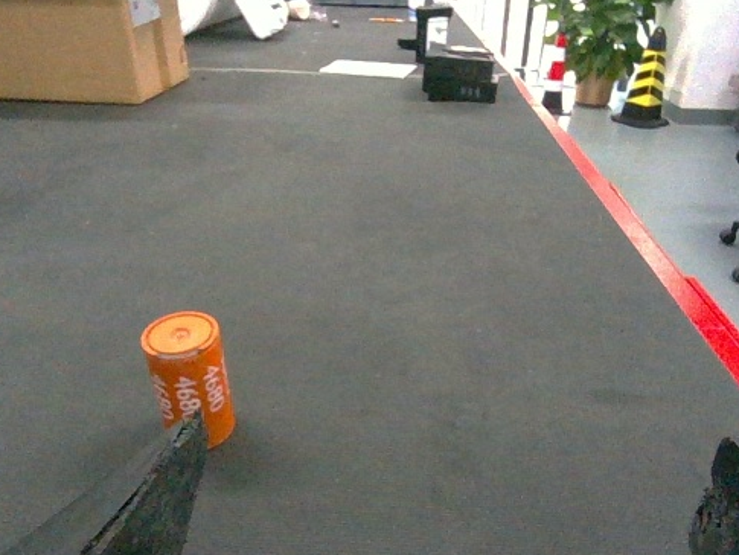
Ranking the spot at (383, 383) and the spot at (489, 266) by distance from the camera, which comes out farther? spot at (489, 266)
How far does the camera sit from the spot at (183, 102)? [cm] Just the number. 119.1
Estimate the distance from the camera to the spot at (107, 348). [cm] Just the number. 48.6
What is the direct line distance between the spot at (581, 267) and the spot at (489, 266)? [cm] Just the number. 9.5
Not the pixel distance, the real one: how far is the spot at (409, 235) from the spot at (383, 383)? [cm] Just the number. 27.1
